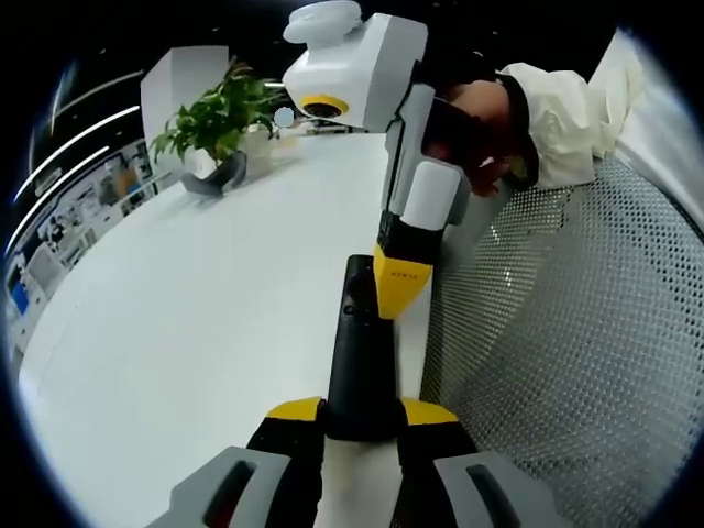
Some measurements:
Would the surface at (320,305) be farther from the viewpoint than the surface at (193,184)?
no
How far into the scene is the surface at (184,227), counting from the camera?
33.2 centimetres
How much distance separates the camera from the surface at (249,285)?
20.5 centimetres
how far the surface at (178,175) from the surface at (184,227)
152.5 centimetres
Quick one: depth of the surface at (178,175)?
118.7 centimetres
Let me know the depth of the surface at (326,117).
10.7 centimetres
